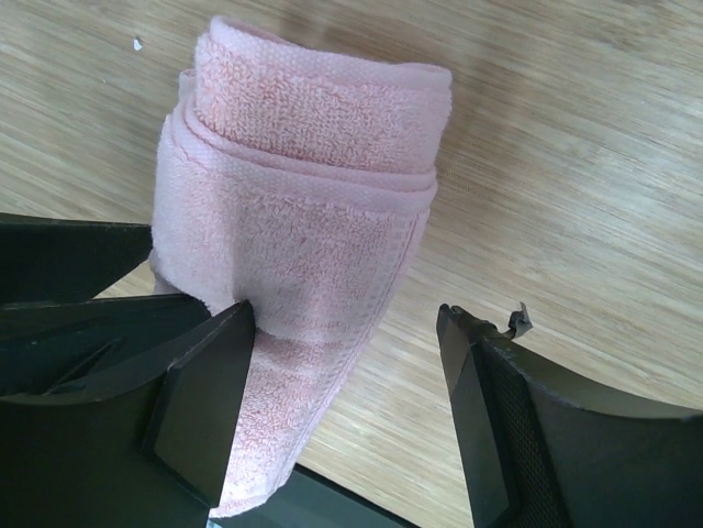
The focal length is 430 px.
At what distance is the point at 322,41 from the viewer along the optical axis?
163mm

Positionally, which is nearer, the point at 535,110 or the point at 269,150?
the point at 269,150

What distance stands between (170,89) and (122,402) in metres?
0.165

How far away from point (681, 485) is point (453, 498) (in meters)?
0.231

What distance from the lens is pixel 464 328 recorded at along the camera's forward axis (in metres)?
0.124

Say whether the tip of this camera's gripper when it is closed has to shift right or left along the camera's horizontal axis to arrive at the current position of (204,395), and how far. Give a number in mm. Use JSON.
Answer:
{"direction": "left", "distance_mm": 33}

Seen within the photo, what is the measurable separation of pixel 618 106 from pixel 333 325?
0.120 m

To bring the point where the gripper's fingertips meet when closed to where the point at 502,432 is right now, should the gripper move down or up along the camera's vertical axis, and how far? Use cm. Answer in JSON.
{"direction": "down", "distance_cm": 1.8}

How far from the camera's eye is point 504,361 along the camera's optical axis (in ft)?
0.312

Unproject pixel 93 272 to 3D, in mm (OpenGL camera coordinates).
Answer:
(-112, -4, -184)

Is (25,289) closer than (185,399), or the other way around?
(185,399)

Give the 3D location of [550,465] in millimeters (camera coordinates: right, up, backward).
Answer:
(32, -33, -69)

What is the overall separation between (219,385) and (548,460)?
0.264 feet

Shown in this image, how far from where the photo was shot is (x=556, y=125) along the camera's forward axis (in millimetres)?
151

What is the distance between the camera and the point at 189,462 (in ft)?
0.309

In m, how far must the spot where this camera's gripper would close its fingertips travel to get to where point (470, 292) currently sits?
0.067

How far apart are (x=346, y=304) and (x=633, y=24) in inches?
4.92

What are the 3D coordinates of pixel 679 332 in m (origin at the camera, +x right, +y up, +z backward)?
(0.129, -0.027, -0.168)

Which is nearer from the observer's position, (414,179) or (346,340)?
(414,179)

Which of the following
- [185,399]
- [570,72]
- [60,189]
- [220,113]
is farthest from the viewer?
[60,189]

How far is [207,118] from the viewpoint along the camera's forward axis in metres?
0.120

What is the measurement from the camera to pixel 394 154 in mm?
120

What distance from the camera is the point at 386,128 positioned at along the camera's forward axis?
115mm

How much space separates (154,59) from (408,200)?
0.460ft

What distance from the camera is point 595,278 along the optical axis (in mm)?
169

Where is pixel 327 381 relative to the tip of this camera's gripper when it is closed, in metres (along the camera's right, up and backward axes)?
(-0.006, -0.025, -0.007)

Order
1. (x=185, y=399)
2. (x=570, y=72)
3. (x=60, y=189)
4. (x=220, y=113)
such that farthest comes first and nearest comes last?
(x=60, y=189), (x=570, y=72), (x=220, y=113), (x=185, y=399)
